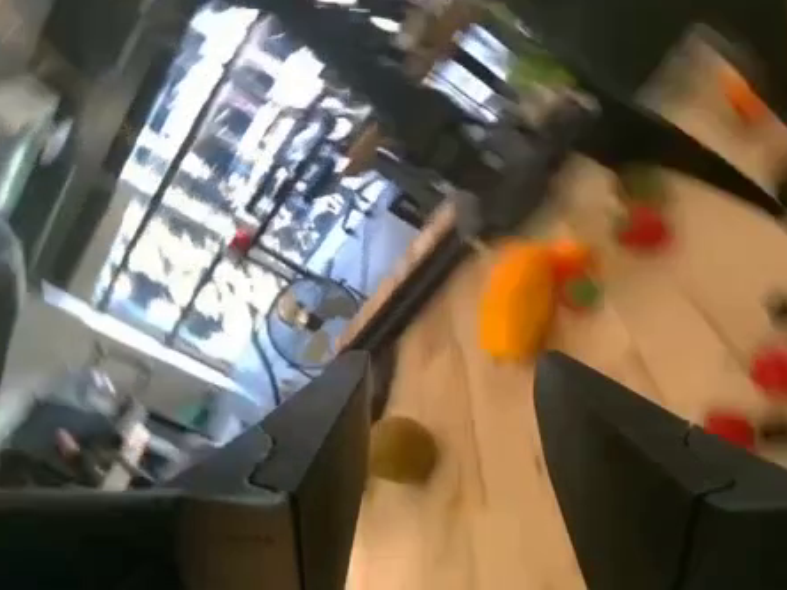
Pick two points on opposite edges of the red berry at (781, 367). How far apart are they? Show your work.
Actual size ~ 2.3 cm
Edge pixels: (781, 348), (781, 397)
Apparent size = 397 - 348 = 49 px
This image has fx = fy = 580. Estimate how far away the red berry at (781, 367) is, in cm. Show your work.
Distance from the camera = focal length * actual size / apparent size = 580 * 2.3 / 49 = 27.2 cm
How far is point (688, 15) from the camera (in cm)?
17.0
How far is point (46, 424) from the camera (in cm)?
370.7
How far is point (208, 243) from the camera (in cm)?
401.6
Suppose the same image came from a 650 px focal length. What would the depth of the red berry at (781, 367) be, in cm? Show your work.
Distance from the camera = focal length * actual size / apparent size = 650 * 2.3 / 49 = 30.5 cm
